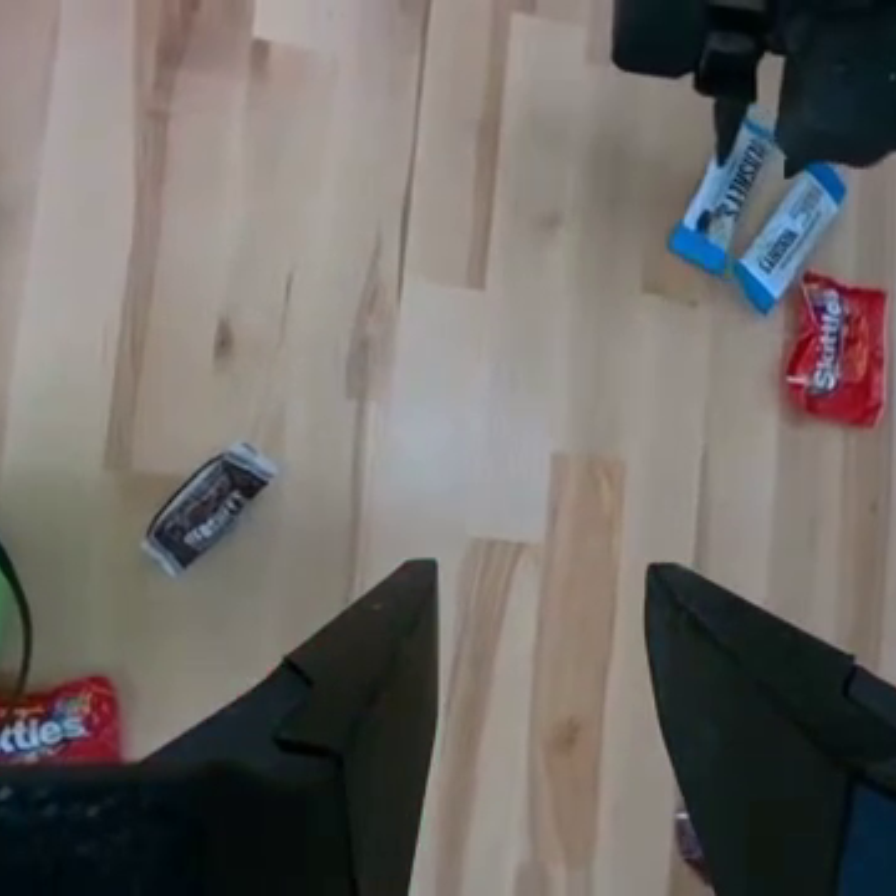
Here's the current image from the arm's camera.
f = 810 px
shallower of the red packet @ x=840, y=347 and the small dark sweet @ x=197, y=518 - the small dark sweet
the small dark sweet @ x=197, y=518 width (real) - 3.1 centimetres
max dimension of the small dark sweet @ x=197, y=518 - 6.7 centimetres
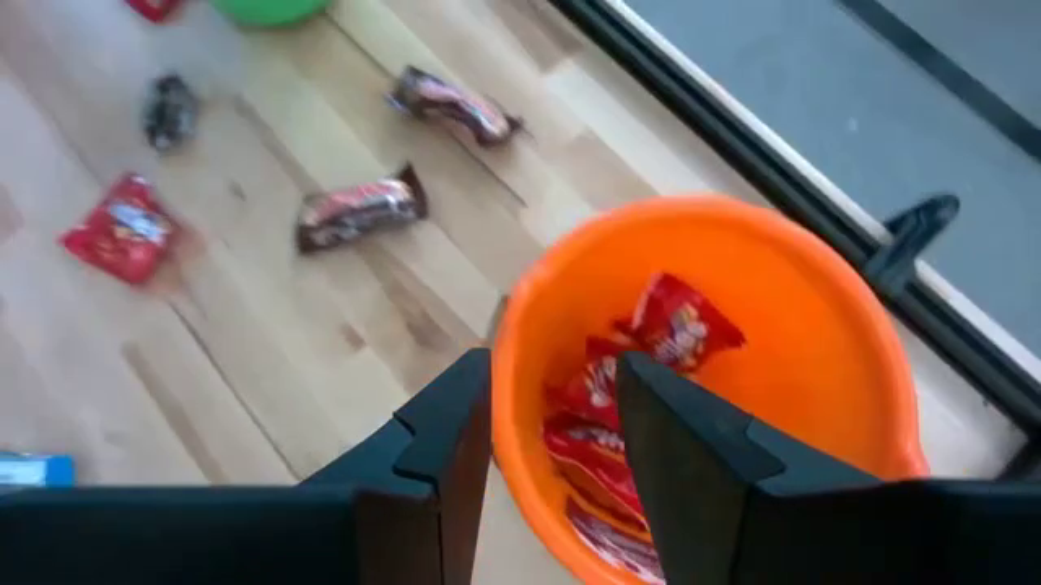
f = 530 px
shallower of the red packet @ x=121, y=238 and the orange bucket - the orange bucket
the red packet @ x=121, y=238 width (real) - 5.9 centimetres
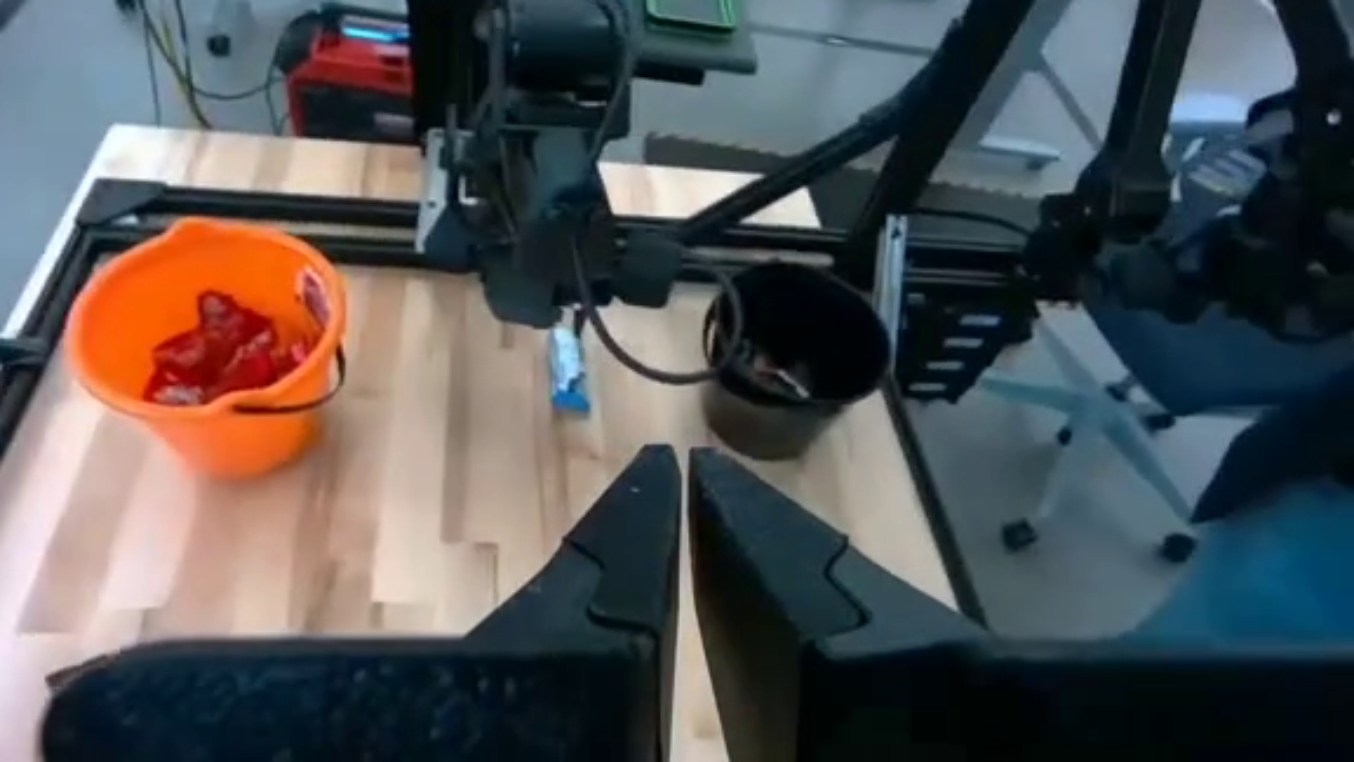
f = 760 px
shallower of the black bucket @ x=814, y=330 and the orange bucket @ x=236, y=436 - the orange bucket
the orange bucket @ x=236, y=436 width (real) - 17.3 centimetres
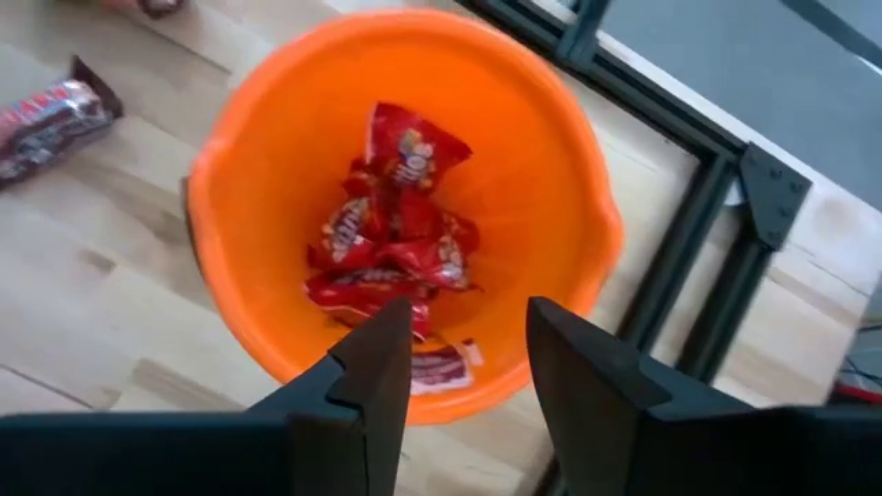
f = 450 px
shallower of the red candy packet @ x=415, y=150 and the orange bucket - the orange bucket
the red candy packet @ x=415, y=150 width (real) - 5.1 centimetres
